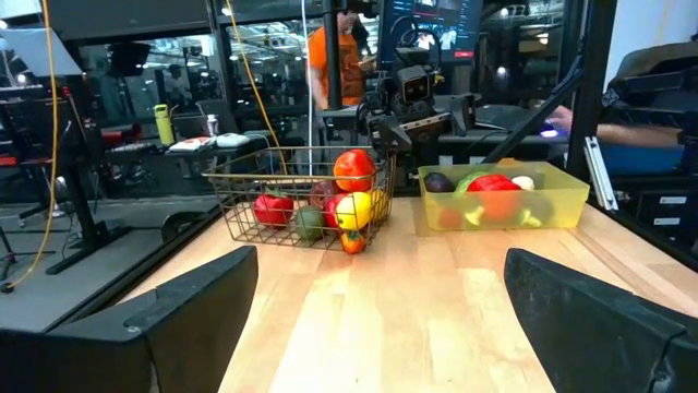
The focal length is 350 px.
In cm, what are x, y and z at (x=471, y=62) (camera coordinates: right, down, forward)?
(48.6, -56.0, 143.3)

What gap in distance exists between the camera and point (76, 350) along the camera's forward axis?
4.5 centimetres

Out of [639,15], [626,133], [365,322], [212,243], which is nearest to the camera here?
[365,322]

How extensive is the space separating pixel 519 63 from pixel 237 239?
3.359m

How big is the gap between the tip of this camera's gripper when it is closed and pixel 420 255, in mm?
402

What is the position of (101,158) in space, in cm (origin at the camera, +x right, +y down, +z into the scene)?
(-150.7, -24.8, 210.3)

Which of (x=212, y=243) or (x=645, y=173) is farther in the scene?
(x=645, y=173)

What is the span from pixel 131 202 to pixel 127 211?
0.283 meters

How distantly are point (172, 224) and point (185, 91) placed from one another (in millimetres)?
3104

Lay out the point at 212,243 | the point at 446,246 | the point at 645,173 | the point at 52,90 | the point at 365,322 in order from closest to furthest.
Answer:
the point at 365,322 < the point at 446,246 < the point at 212,243 < the point at 645,173 < the point at 52,90

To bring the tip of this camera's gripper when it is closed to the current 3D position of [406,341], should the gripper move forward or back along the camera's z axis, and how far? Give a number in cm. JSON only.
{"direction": "forward", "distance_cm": 23.1}

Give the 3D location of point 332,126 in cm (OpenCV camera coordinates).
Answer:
(-7.1, -25.9, 123.8)

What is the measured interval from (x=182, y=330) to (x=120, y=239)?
11.080ft

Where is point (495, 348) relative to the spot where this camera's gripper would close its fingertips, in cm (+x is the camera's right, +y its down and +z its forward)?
(12.1, 11.7, 21.2)

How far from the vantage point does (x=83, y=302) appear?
0.406 metres

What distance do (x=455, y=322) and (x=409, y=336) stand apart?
53mm

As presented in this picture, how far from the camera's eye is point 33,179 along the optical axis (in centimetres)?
318.7

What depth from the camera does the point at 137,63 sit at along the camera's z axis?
10.581ft

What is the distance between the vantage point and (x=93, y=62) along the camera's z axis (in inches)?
126.94

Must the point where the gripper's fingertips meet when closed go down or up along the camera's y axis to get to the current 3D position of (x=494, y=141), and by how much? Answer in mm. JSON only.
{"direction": "up", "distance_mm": 181}

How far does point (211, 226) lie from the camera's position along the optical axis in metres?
0.664

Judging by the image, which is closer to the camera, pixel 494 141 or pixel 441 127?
pixel 441 127

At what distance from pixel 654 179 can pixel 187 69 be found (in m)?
3.493

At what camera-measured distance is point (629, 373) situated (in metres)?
0.064

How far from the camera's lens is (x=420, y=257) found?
49.8cm

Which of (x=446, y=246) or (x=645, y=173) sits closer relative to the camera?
(x=446, y=246)

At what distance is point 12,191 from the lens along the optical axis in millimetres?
3437
